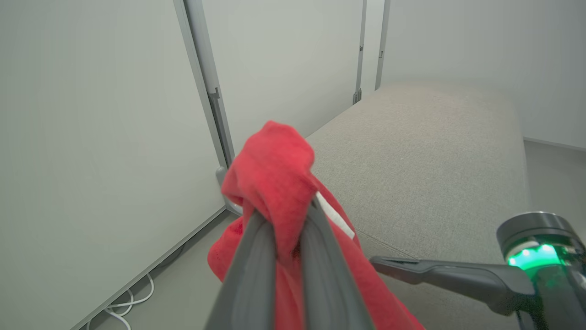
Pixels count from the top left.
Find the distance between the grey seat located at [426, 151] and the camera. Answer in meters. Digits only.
0.527
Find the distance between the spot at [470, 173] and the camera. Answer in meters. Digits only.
0.457
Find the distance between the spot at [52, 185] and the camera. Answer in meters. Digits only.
0.433
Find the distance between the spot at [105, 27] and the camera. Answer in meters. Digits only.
0.439
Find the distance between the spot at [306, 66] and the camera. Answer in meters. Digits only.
1.017
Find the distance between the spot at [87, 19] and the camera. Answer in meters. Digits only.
0.411
